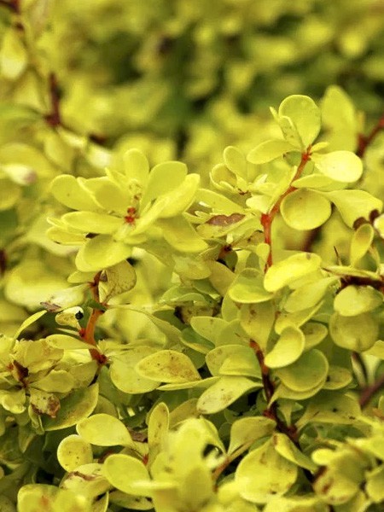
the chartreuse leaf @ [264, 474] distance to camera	0.351 m
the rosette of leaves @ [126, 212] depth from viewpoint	0.370 m
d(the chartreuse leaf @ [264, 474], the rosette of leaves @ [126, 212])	0.077 m
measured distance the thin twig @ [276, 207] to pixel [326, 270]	0.022 m
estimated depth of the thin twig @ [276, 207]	0.376 m
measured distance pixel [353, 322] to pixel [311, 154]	0.048 m
